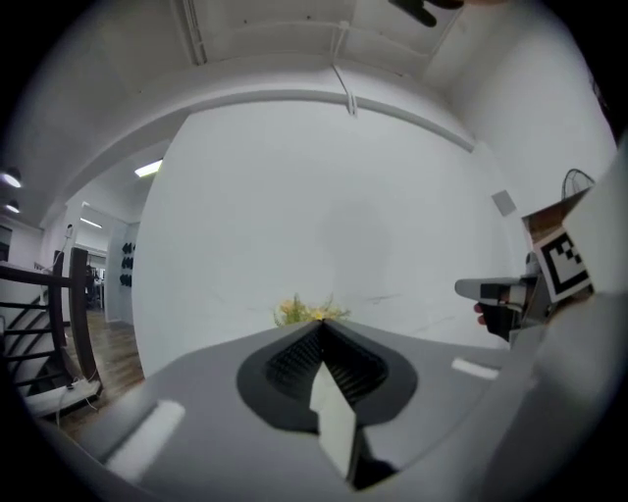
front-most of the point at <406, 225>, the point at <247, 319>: The point at <247, 319>.
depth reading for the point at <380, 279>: 47.7 centimeters.
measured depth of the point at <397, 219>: 53.8 centimeters.
